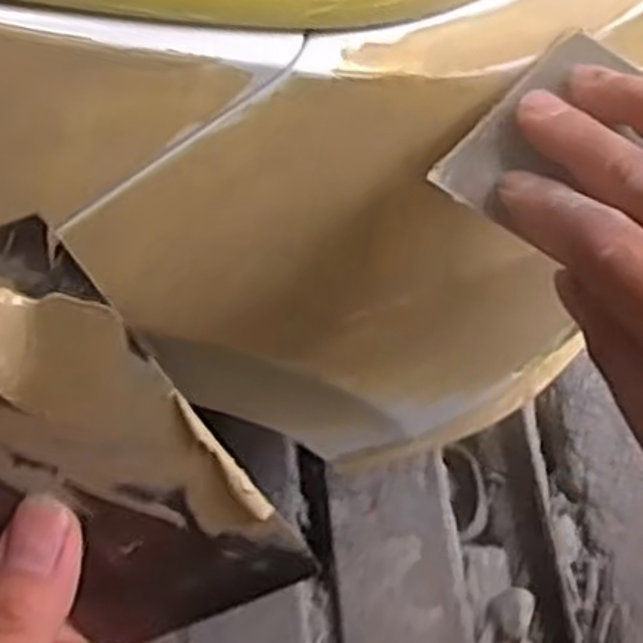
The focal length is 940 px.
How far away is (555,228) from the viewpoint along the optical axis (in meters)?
0.261

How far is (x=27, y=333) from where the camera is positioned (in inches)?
9.09

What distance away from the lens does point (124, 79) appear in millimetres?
256

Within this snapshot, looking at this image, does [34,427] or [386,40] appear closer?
[34,427]

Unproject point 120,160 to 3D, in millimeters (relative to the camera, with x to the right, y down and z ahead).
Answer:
(-58, -48, 275)

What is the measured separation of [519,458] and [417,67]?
612mm

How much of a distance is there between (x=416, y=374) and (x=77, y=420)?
9.61 inches

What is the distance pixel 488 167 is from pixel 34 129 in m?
0.135

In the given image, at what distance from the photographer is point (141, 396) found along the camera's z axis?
24.2cm

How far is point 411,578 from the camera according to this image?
2.650 ft

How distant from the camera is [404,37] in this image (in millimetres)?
283

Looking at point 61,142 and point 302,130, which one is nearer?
point 61,142

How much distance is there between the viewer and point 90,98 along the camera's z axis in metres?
0.258

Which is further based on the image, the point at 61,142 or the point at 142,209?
the point at 142,209

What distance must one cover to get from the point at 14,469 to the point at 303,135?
0.125 m

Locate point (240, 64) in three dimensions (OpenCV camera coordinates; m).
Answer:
(-0.023, -0.074, 0.265)

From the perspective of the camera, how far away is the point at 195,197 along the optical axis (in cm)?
29.7

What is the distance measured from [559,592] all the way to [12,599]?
0.635 meters

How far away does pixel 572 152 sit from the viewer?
271 millimetres

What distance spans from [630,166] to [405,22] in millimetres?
82

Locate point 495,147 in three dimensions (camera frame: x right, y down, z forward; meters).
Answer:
(0.056, -0.056, 0.294)
